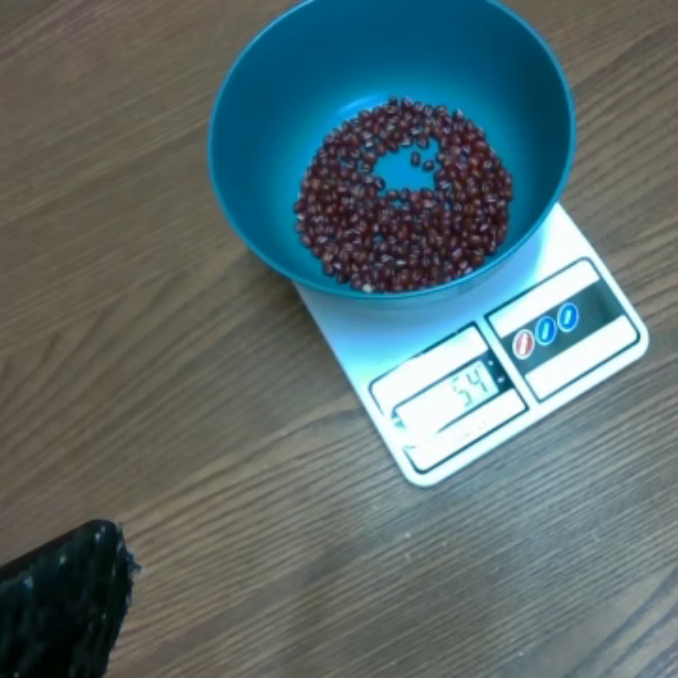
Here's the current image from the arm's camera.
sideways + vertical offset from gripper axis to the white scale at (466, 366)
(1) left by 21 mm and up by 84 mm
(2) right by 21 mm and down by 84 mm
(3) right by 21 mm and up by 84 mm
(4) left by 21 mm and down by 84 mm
(2) right by 21 mm and down by 84 mm
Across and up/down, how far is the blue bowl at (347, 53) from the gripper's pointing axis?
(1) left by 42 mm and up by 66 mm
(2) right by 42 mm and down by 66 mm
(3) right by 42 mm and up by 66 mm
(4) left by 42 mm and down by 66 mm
(1) left by 42 mm and up by 66 mm
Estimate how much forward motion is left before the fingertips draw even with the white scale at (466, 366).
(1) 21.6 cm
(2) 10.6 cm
(1) 21.6 cm
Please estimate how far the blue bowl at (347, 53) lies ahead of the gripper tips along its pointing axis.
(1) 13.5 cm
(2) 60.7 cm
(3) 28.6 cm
(3) 28.6 cm
